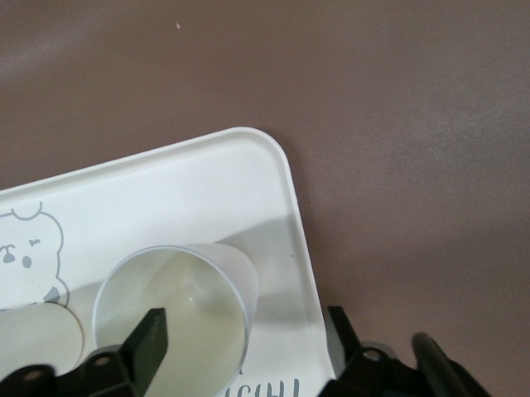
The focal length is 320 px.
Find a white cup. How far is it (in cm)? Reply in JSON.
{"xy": [203, 283], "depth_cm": 22.2}
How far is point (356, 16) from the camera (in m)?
0.217
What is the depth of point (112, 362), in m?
0.107
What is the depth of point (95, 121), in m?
0.247
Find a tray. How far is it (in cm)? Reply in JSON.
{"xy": [219, 186], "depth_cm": 22.6}
